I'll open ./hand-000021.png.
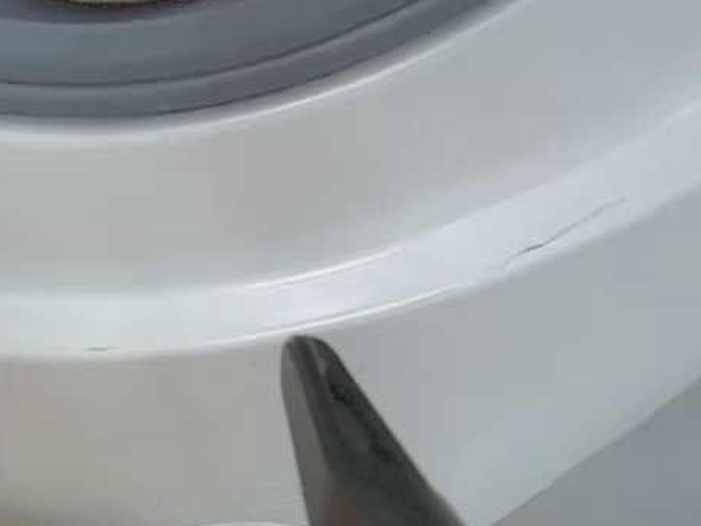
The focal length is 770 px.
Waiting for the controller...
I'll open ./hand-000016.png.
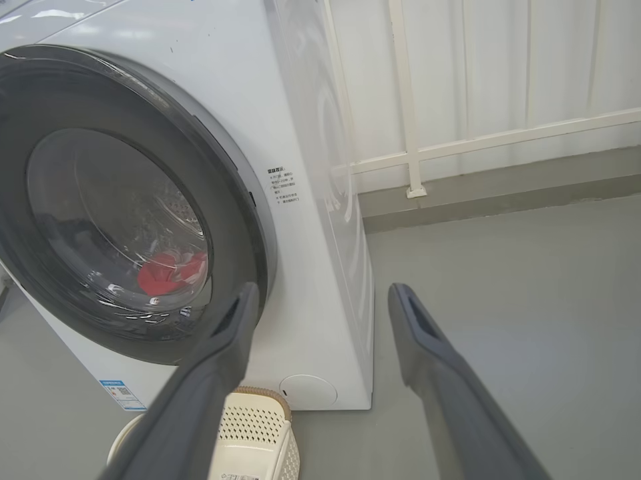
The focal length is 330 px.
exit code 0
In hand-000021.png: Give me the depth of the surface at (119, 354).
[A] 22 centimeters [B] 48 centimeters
[A]
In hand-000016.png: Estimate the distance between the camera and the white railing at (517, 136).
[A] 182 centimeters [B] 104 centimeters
[B]
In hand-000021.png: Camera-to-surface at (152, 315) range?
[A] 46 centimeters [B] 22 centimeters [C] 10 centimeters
[B]
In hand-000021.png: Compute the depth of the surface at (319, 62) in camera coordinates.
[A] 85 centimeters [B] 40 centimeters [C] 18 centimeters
[C]
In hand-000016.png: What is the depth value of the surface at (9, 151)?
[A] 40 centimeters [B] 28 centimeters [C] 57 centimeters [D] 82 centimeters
[A]
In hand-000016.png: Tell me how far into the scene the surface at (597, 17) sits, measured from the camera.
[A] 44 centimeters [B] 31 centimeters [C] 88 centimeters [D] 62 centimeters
[C]
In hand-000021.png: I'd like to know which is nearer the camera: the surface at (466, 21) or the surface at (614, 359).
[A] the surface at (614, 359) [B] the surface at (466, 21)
[B]
